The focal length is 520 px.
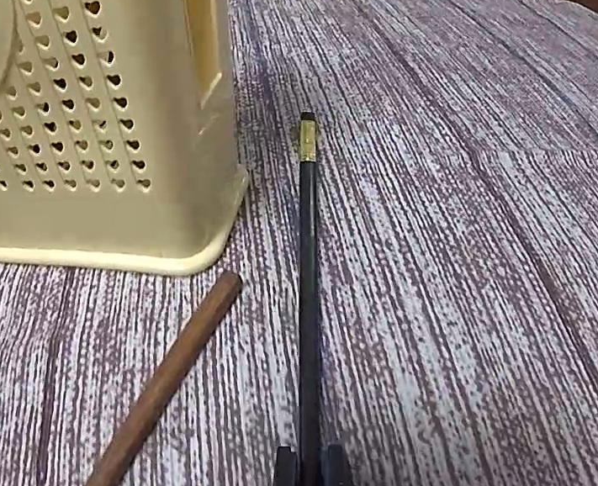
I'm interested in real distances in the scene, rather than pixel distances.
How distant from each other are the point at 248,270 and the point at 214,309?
0.075 ft

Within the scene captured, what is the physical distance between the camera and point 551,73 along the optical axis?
0.290 m

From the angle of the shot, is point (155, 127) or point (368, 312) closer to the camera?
point (155, 127)

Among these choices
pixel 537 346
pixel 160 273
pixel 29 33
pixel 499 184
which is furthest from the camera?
pixel 499 184

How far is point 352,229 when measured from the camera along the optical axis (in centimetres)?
18.6

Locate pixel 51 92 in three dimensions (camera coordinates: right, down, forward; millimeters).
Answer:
(-68, -44, 128)

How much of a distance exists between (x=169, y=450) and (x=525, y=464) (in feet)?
0.316

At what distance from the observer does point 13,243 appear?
18.0cm

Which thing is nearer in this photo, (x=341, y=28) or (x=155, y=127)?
(x=155, y=127)

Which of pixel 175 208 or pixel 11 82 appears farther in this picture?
pixel 175 208

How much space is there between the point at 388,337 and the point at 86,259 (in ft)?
0.359

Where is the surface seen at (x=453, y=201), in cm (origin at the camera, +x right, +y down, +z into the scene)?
(6.0, -1.7, 19.6)

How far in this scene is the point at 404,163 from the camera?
215 millimetres

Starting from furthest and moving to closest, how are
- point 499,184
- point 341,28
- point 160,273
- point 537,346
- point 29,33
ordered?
point 341,28, point 499,184, point 160,273, point 537,346, point 29,33

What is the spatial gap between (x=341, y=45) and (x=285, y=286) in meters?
0.196

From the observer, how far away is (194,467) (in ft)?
0.406

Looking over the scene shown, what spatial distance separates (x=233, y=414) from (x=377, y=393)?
1.59 inches

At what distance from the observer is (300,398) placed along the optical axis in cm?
13.7

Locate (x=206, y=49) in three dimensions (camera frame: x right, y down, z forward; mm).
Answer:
(-29, -63, 157)

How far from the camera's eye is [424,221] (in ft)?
0.618

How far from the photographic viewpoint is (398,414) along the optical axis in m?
0.133

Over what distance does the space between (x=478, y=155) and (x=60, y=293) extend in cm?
17.8

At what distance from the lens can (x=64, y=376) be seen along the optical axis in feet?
0.477
